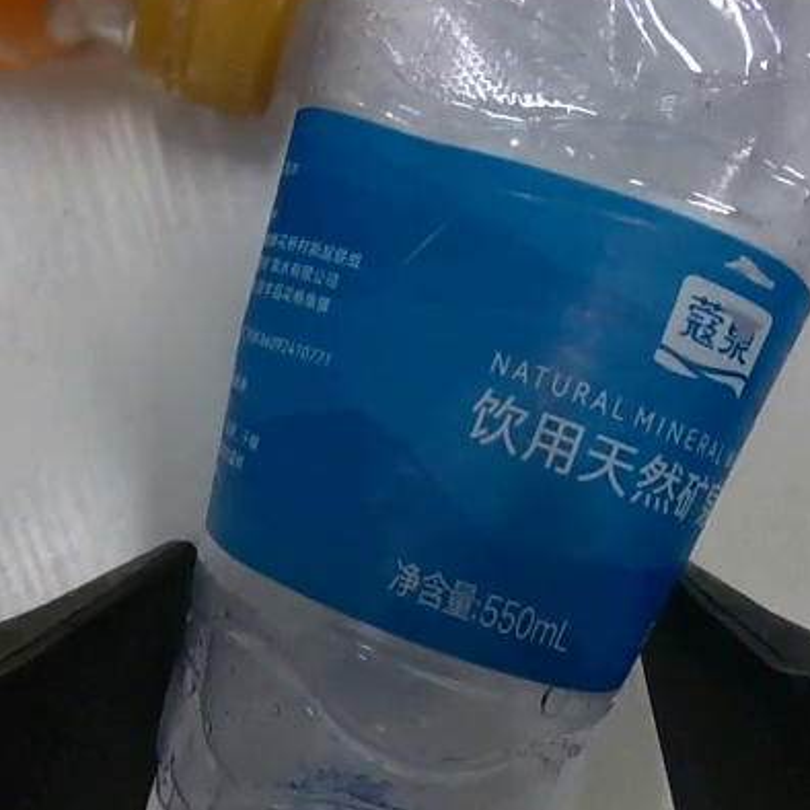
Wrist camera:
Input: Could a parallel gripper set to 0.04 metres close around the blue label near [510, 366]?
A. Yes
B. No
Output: B
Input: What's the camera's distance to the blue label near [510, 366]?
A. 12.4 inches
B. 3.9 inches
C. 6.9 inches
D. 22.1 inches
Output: B
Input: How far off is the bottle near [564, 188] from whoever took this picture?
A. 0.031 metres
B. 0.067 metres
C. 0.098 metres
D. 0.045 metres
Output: C
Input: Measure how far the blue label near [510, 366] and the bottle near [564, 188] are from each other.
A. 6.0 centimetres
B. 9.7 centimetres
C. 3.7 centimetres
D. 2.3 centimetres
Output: D
